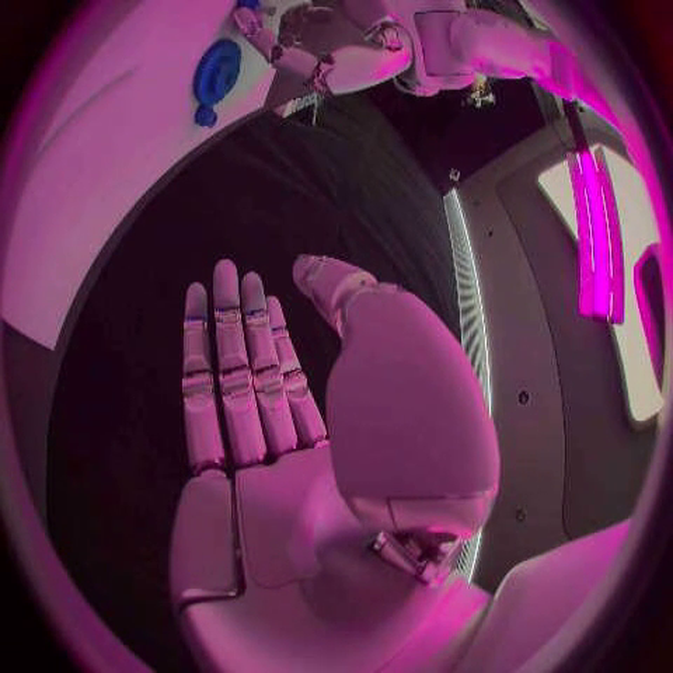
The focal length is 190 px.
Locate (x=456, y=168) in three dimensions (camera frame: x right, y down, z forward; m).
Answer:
(1.888, -2.039, 2.120)

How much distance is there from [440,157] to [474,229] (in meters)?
1.06

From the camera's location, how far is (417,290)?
123.6cm

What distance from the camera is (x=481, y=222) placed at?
5.902ft

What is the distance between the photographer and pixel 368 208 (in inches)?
42.01

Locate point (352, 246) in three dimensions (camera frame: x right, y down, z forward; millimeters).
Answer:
(101, -358, 910)

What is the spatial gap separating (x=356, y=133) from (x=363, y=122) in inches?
14.05

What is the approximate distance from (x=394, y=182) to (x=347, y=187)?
74.4 cm

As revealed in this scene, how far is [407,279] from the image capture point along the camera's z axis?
3.858ft

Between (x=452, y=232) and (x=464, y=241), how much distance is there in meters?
0.27

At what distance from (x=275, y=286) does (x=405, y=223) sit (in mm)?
1217

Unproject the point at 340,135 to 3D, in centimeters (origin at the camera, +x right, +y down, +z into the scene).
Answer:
(5.4, -114.4, 107.5)

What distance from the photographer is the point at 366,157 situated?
48.00 inches

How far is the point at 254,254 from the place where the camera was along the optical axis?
0.60 metres

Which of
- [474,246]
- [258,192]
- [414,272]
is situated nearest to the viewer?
[258,192]

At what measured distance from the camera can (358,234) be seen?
953 millimetres

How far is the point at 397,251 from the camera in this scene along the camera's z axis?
1.17 m

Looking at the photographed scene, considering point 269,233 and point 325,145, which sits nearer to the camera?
point 269,233

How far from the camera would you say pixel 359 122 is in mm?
1328

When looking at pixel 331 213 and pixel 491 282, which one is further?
pixel 491 282

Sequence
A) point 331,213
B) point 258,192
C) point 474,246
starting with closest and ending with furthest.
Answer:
point 258,192, point 331,213, point 474,246

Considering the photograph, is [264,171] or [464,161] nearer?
[264,171]

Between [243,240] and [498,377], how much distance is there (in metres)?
1.92
